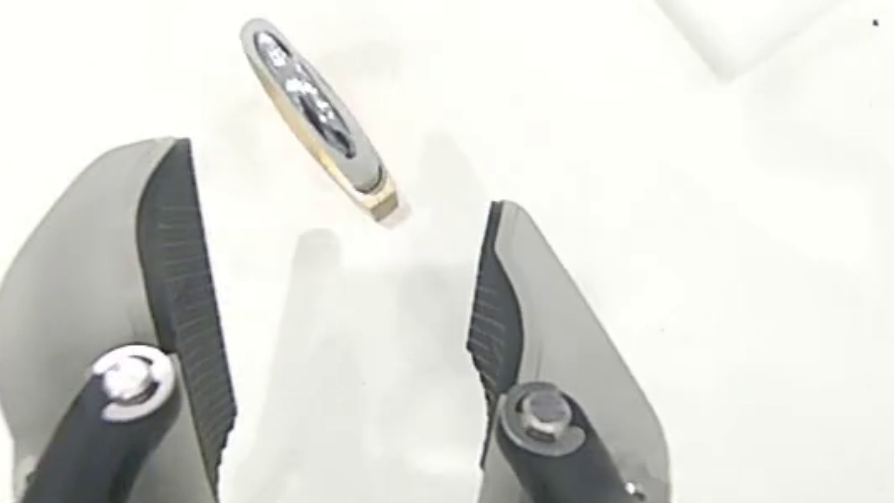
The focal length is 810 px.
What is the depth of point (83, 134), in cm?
20.2
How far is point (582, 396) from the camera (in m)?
0.10
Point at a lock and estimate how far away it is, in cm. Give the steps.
Location: (317, 123)
Opposite edges: (245, 23), (391, 211)
Size in the image = √((391 - 245)² + (211 - 23)²) = 238 px
Physical size ≈ 5.4 cm
Depth = focal length × physical size / size in the image = 810 × 5.4 / 238 = 18.4 cm
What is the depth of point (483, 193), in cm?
19.3
